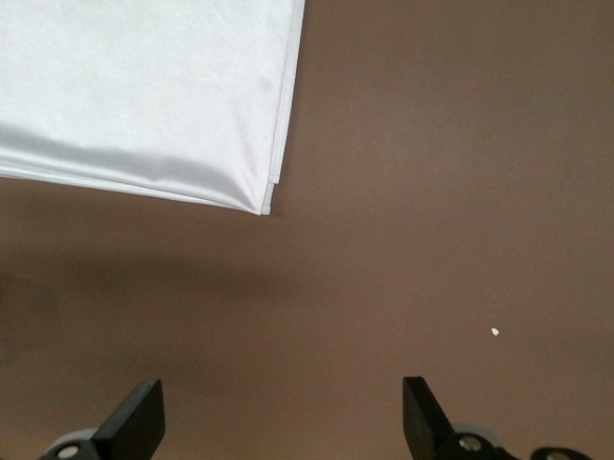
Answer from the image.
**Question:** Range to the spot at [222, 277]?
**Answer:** about 503 millimetres

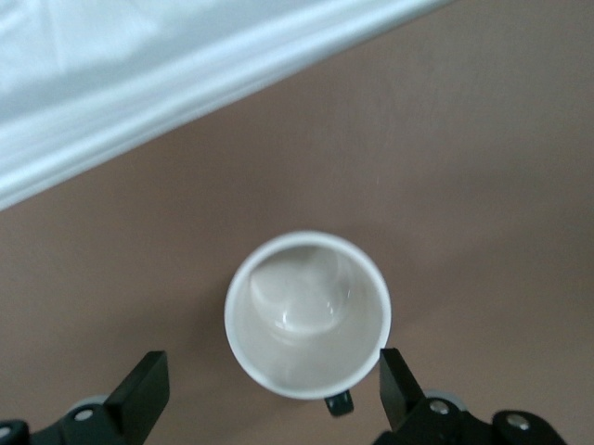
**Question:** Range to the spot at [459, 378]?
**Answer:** about 291 millimetres

